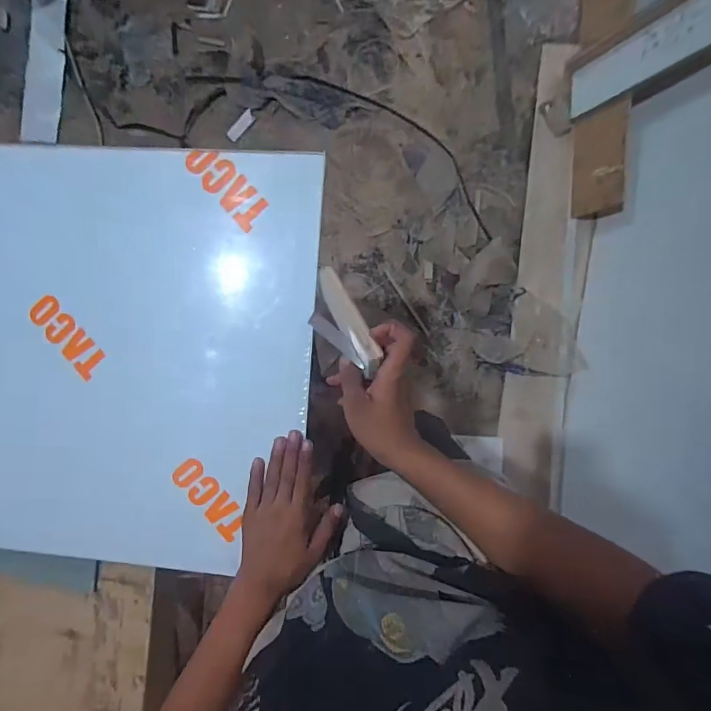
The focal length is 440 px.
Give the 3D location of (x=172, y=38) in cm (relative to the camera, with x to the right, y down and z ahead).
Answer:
(-55.1, -93.7, 131.7)

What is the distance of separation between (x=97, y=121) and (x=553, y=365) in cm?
152.6

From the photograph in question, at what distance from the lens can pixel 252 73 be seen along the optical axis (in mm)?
1292

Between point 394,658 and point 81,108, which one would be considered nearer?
point 394,658

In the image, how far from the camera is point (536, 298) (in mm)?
1300

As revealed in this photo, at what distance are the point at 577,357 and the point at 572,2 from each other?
920 mm

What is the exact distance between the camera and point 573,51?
4.192 ft

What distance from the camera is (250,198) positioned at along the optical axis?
0.512 metres

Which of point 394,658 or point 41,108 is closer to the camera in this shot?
point 394,658

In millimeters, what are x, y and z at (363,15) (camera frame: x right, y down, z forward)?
(12, -950, 1314)

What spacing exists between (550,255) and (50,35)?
1.635 meters

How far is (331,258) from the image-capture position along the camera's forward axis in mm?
1323

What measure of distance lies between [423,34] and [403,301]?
74.0 centimetres

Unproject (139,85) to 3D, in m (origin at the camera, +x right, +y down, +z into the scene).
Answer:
(-0.660, -0.813, 1.318)

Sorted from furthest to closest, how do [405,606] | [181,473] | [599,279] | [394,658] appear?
[599,279] → [181,473] → [405,606] → [394,658]

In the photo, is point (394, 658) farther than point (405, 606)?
No

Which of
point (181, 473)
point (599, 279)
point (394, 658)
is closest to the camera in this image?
point (394, 658)

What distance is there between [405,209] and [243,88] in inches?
22.96

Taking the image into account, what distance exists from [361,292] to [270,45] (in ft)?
2.638

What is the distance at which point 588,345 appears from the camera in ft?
4.135

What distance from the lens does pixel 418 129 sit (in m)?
1.289

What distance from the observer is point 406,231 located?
1305 millimetres

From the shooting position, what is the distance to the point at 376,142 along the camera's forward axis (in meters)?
1.301
